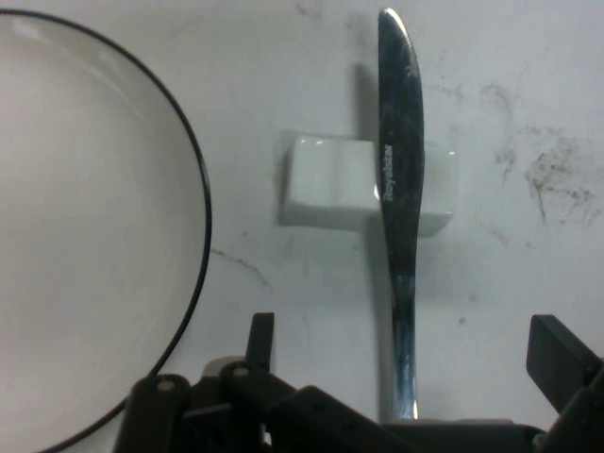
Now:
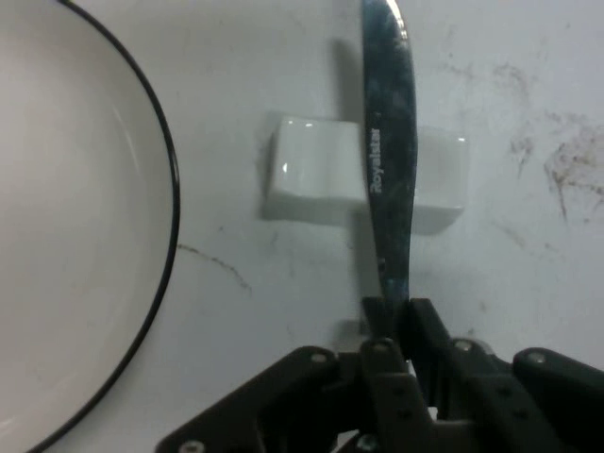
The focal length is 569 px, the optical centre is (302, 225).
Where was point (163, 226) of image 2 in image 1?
[196, 233]
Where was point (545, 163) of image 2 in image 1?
[527, 172]
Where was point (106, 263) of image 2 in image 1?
[147, 266]
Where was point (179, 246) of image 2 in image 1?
[209, 250]
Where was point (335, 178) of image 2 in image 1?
[343, 190]
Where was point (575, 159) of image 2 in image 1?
[552, 167]
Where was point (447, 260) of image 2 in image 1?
[441, 258]
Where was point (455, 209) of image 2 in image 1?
[447, 215]
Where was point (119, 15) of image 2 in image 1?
[150, 47]
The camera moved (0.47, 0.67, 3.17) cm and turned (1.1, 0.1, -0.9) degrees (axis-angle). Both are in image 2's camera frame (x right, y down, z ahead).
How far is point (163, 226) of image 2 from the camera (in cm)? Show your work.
Same point in image 1: (196, 233)
Lens distortion: small
Corrected for the turn = (196, 233) rotated by (-1.1, -0.1, 0.9) degrees = (195, 242)
Shift in x = 195 − 163 = 32 px
Pixels from centre = 195 − 302 = -107 px
Depth = (focal length × move right − pixels from centre × move ahead) / shift = (569 × 0.47 − (-107) × 3.17) / 32 = (267.43 − (-339.19)) / 32 = 606.62 / 32 = 19.0 cm
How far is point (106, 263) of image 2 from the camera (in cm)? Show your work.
Same point in image 1: (147, 266)
Lens distortion: small
Corrected for the turn = (147, 266) rotated by (-1.1, -0.1, 0.9) degrees = (145, 275)
Shift in x = 145 − 106 = 39 px
Pixels from centre = 145 − 302 = -157 px
Depth = (focal length × move right − pixels from centre × move ahead) / shift = (569 × 0.47 − (-157) × 3.17) / 39 = (267.43 − (-497.69)) / 39 = 765.12 / 39 = 19.6 cm
